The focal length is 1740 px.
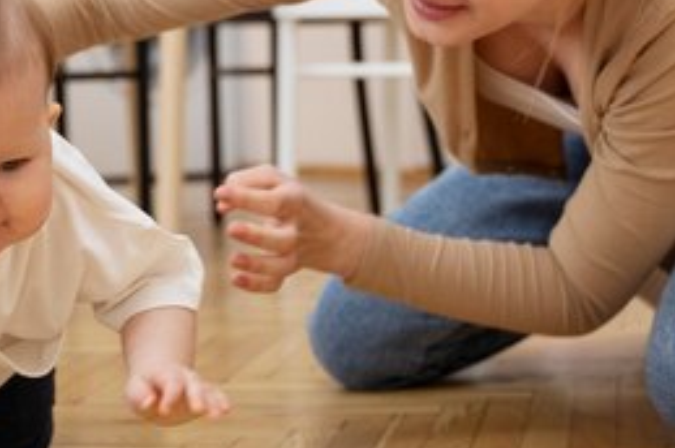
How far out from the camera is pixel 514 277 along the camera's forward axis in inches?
66.1

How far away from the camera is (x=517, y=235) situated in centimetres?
196

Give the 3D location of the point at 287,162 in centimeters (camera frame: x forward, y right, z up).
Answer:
(368, -10, 13)

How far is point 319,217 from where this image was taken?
5.07ft

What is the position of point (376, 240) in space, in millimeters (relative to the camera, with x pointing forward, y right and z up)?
(1614, 36, -15)

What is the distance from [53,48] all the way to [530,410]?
797mm

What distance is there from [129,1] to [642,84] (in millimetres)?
498

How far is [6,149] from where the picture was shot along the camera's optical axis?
1.21 metres

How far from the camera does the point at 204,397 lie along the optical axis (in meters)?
1.27

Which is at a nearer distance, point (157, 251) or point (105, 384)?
point (157, 251)

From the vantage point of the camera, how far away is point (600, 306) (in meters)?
1.70

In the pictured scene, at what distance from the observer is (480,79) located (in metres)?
1.70

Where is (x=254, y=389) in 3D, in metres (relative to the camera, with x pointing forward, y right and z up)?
(2.01, -0.10, -0.19)

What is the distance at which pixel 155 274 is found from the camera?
1.45 m

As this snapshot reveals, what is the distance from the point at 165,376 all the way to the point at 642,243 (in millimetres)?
547

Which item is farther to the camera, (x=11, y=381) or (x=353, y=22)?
(x=353, y=22)

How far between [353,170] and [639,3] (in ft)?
14.9

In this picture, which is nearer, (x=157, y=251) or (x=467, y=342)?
(x=157, y=251)

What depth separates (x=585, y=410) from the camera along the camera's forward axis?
1866mm

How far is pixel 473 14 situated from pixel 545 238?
0.60 meters

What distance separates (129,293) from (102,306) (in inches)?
1.2

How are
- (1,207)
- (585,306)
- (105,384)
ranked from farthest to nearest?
(105,384), (585,306), (1,207)

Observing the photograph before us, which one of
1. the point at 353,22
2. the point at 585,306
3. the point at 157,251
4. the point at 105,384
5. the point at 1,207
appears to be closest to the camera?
the point at 1,207
